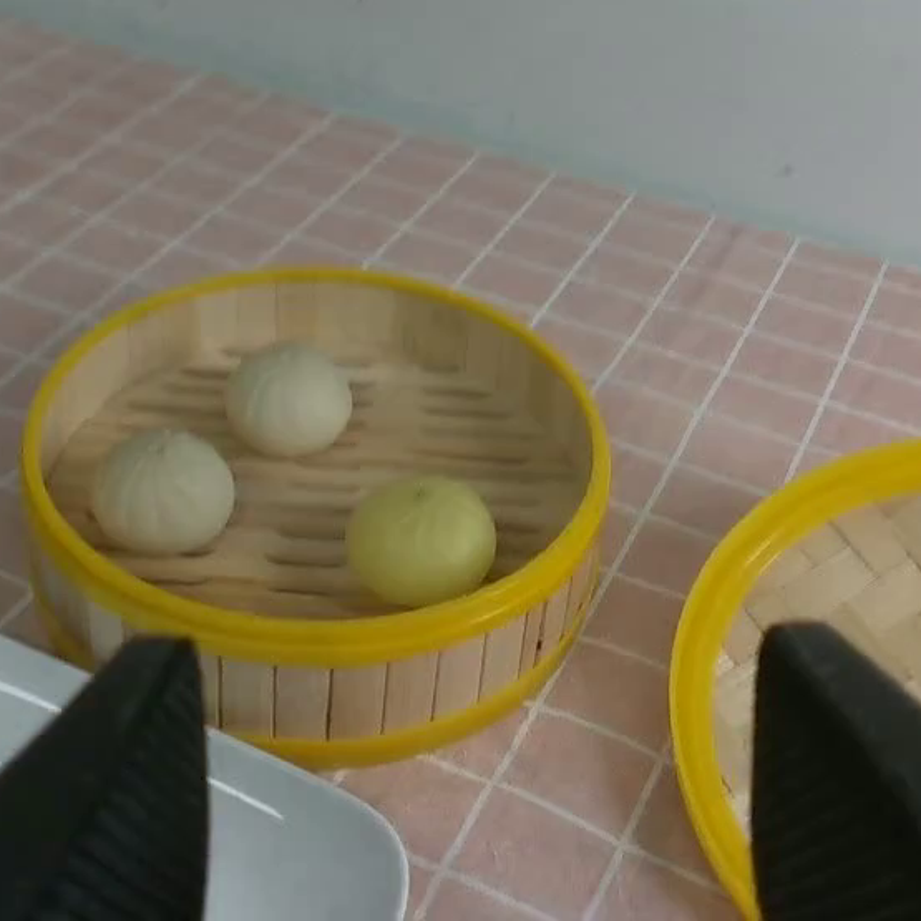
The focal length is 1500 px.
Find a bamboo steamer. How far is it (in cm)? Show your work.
Pixel: (345, 677)
Endpoints: (30, 517), (601, 517)
Apparent size = 601 - 30 = 571 px
Actual size: about 20.3 cm
Depth = focal length * actual size / apparent size = 1500 * 20.3 / 571 = 53.3 cm
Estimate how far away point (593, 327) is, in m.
0.753
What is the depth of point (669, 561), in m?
0.617
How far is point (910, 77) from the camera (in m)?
0.768
